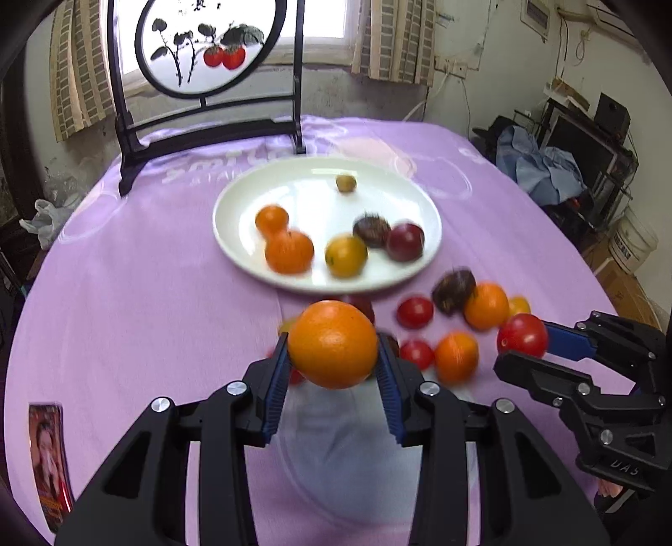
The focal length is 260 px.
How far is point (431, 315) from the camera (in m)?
0.21
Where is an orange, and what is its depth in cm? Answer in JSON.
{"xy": [332, 342], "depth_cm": 9.4}
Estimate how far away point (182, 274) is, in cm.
23.7
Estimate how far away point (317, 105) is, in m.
0.92
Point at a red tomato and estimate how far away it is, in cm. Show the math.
Location: (414, 311)
Edge pixels: (414, 296), (414, 328)
Apparent span = 328 - 296 = 32 px
Actual span ≈ 2.7 cm
Depth = focal length · actual span / apparent span = 260 · 2.7 / 32 = 21.9 cm
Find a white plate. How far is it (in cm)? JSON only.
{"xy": [302, 185], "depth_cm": 34.4}
